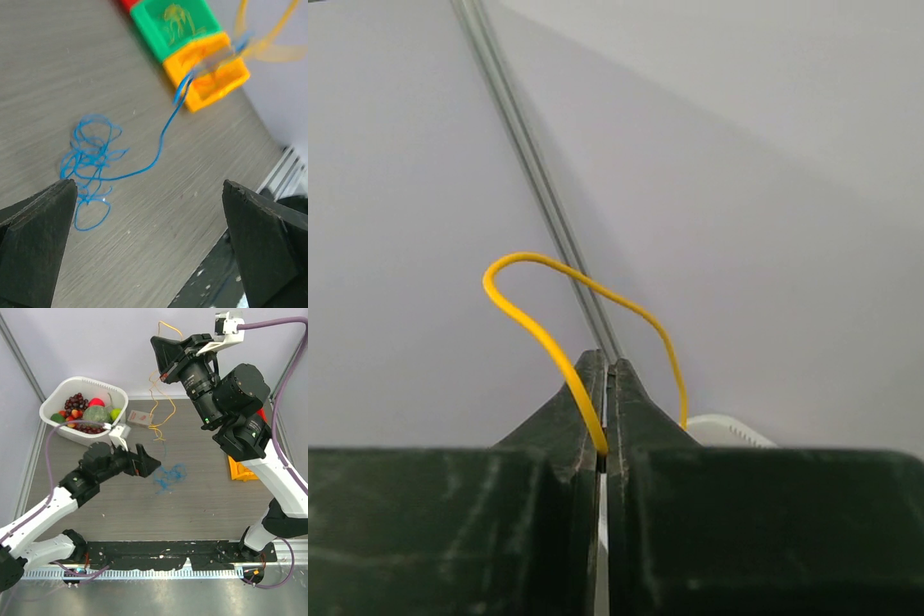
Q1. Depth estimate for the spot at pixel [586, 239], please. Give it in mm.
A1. 888

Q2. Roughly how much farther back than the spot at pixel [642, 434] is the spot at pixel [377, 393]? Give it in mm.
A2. 602

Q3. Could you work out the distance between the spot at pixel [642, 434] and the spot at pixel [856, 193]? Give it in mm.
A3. 572

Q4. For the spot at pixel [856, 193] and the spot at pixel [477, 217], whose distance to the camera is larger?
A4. spot at pixel [477, 217]

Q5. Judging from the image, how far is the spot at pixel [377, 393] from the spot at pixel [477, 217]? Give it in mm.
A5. 302

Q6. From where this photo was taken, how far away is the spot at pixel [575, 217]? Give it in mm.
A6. 872

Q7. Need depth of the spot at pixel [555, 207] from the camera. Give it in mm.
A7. 865

